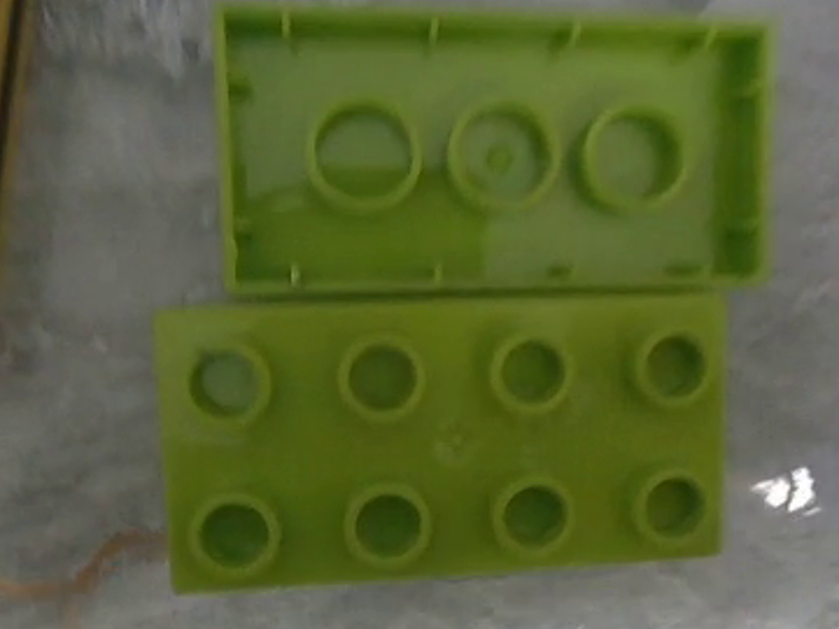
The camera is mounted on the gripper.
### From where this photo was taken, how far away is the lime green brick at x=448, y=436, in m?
about 0.102 m

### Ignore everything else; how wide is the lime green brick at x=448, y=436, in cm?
about 3.0 cm

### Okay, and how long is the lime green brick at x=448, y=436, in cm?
about 6.2 cm

